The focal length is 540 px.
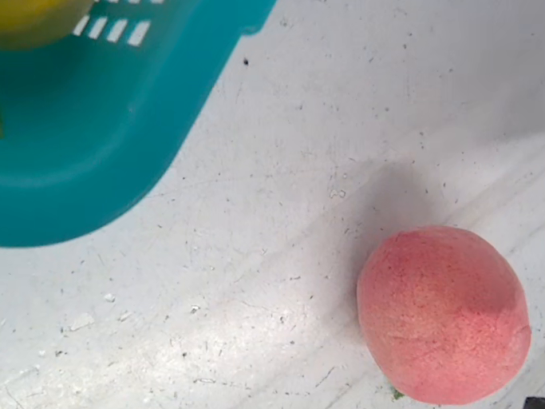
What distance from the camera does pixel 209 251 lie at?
9.26 inches

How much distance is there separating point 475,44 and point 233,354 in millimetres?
189

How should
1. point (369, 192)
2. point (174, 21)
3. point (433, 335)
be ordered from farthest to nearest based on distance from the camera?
point (369, 192) > point (433, 335) > point (174, 21)

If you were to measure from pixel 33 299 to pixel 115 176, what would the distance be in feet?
0.395

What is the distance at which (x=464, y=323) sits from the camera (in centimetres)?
22.5

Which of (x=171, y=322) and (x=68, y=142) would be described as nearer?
(x=68, y=142)

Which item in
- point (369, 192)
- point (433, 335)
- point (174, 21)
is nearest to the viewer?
point (174, 21)

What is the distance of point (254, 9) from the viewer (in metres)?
0.116

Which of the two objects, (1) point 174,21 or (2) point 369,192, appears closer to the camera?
(1) point 174,21

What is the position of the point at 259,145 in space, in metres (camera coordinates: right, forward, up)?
(-0.006, 0.237, 0.024)

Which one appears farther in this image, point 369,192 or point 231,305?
point 369,192

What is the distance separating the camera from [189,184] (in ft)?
0.739

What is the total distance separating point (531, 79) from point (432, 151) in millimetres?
75

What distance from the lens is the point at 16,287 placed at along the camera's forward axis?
0.659ft

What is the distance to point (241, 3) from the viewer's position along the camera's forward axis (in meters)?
0.115

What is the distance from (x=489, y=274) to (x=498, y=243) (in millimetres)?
93

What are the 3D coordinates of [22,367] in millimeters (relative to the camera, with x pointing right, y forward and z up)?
(-99, 207, -60)

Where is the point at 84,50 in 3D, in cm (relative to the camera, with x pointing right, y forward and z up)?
(-4.9, 13.6, 3.7)

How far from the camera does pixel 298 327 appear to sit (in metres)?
0.265

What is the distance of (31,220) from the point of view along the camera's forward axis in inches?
4.01

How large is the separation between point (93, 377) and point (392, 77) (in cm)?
18.7

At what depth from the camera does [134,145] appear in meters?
0.110

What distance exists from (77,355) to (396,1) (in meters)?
0.205
